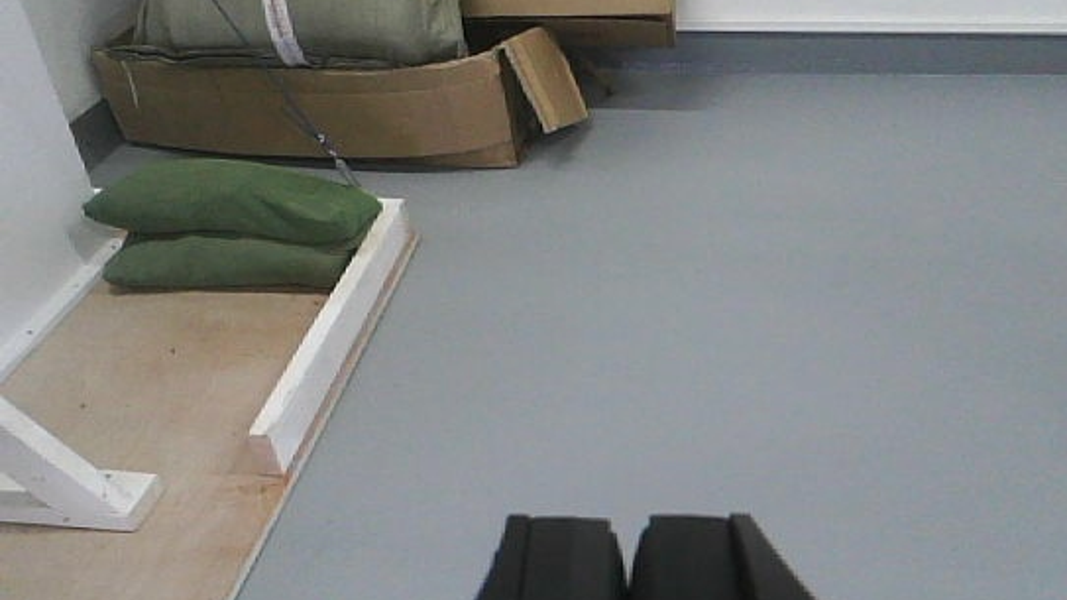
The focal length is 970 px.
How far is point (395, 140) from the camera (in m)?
2.081
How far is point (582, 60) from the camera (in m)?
2.464
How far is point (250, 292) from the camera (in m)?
1.743
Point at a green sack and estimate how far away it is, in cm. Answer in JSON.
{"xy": [171, 197], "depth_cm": 168.7}
